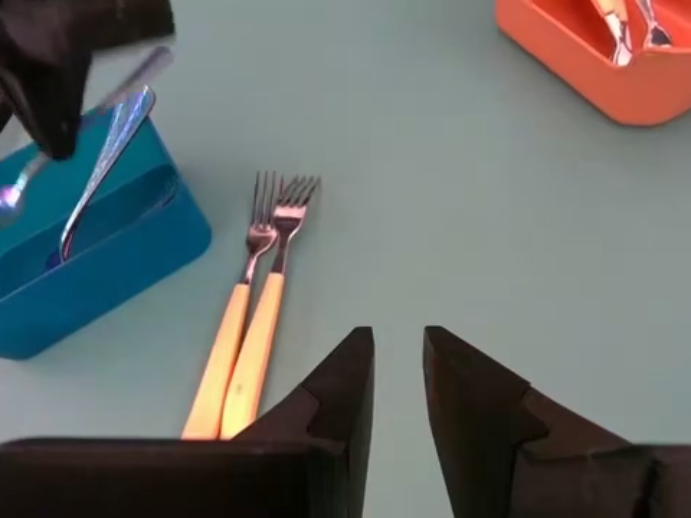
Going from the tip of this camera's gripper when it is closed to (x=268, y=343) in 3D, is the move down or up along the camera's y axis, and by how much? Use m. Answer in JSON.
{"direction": "down", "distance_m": 0.033}

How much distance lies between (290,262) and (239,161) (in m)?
0.11

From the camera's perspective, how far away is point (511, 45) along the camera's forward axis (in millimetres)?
399

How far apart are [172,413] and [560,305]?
250 millimetres

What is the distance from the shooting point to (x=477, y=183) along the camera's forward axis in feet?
1.10

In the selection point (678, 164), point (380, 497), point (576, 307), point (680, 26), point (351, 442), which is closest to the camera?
point (351, 442)

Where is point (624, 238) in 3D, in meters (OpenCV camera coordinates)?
(0.179, -0.013, 0.296)

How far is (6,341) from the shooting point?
303 millimetres

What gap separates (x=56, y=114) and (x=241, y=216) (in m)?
0.14

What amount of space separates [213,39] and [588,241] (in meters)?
0.40

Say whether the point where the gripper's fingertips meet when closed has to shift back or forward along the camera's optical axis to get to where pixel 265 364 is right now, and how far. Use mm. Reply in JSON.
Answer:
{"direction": "forward", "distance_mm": 179}

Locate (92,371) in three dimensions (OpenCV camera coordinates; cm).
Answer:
(-17.2, 7.7, 31.6)

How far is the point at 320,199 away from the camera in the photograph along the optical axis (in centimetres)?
35.4

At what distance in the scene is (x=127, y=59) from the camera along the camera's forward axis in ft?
1.59

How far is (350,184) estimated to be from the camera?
0.35 metres

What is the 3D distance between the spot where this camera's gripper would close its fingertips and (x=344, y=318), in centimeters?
19.5

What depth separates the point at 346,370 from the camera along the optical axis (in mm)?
80

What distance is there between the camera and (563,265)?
0.29 m

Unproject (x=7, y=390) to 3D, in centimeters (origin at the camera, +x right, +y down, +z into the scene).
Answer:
(-23.3, 9.1, 32.1)

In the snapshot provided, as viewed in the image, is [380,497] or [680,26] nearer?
[380,497]

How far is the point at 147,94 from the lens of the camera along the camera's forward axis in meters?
0.34

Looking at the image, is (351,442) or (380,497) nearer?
(351,442)

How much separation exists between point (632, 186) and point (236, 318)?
28.1cm

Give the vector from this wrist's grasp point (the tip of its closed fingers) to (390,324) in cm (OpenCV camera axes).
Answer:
(1.7, 2.1, 18.6)

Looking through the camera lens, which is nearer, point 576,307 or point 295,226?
point 576,307

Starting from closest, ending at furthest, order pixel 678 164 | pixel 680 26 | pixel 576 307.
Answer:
pixel 576 307 → pixel 678 164 → pixel 680 26

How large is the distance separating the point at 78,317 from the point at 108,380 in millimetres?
51
